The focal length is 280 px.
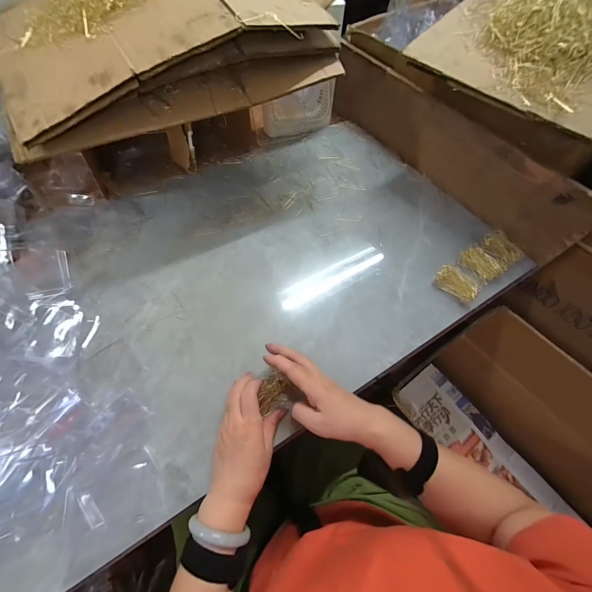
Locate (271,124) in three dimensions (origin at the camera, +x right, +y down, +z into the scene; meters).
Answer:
(-0.067, -0.474, 0.767)

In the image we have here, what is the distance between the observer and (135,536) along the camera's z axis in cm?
31.7

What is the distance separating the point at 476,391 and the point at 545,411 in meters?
0.16

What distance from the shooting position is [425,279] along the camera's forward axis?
519mm

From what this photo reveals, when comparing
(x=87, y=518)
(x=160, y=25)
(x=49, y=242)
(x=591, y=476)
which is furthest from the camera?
(x=591, y=476)

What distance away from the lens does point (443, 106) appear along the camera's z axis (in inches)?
22.46

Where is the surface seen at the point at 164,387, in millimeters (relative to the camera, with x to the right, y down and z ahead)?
(-192, 133, 404)

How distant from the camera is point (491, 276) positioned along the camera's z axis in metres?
0.51

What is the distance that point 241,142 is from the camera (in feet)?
2.33

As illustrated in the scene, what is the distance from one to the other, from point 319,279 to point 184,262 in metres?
0.25

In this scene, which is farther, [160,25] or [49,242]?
[49,242]

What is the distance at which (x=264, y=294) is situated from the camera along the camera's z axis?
0.49 meters

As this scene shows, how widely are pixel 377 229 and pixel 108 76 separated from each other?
1.623 ft

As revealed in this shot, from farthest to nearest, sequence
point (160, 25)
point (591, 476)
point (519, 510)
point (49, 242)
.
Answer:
point (591, 476) → point (49, 242) → point (160, 25) → point (519, 510)

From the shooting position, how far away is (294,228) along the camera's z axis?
56.8 centimetres

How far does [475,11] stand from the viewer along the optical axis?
52.7 centimetres

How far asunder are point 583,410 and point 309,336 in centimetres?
55.8

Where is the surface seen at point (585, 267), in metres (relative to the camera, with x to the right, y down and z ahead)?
(0.579, -0.058, 0.553)

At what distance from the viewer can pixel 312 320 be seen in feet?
1.52

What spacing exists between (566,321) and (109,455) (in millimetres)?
876

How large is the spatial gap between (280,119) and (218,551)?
88.0 cm

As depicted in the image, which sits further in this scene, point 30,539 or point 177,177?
point 177,177

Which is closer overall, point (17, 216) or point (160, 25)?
point (160, 25)
